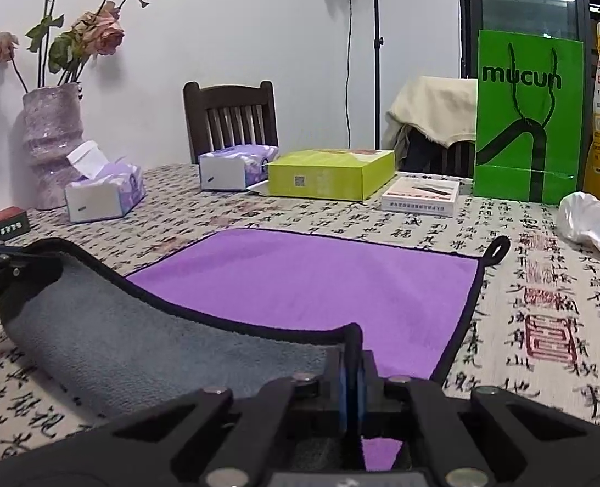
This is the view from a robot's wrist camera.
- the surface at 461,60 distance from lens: 181.5 centimeters
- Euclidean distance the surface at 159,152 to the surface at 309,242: 84.0 centimeters
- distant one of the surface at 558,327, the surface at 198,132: The surface at 198,132
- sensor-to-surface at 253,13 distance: 132.8 centimeters
